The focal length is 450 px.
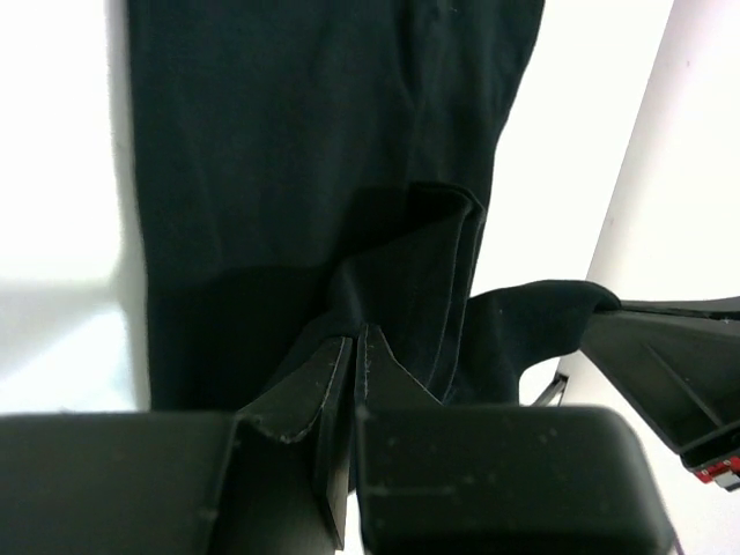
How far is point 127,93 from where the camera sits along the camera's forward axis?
11.4cm

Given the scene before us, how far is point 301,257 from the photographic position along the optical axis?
0.17 meters

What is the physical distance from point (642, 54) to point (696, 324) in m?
0.44

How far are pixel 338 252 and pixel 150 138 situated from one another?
0.08 m

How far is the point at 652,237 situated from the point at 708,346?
0.51m

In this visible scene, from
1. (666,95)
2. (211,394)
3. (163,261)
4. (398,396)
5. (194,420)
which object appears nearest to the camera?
(194,420)

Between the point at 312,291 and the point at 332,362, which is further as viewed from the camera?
the point at 312,291

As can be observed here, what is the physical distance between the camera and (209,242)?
0.14 metres

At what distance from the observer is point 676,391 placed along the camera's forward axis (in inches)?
8.45

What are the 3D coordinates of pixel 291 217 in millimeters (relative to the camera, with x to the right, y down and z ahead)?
(-29, -23, 163)

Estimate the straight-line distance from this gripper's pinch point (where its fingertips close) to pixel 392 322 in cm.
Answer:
4.3

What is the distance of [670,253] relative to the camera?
0.64 metres

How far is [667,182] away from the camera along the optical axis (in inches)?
24.08

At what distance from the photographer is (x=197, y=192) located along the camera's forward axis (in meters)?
0.13

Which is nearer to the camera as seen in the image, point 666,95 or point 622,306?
point 622,306

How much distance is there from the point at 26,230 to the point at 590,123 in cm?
46.9

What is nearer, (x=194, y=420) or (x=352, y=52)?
(x=194, y=420)

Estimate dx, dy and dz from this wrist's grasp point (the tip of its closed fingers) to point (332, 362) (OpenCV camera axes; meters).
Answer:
(-0.003, 0.002, -0.043)

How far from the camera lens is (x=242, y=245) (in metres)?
0.15

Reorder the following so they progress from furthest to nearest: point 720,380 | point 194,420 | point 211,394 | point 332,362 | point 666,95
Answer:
point 666,95 → point 720,380 → point 211,394 → point 332,362 → point 194,420

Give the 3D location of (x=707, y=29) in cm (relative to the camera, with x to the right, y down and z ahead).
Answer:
(41.1, -31.0, 54.8)

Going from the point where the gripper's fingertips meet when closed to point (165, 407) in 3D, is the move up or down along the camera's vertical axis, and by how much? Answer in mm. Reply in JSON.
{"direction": "down", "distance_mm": 25}

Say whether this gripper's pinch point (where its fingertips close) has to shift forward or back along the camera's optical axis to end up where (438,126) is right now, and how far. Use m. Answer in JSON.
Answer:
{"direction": "forward", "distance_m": 0.067}

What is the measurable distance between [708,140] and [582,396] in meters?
0.43

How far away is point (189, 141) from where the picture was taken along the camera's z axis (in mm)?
128

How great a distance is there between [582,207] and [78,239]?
1.714 ft

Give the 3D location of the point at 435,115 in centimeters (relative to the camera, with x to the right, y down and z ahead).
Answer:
(3.0, -7.9, 21.2)
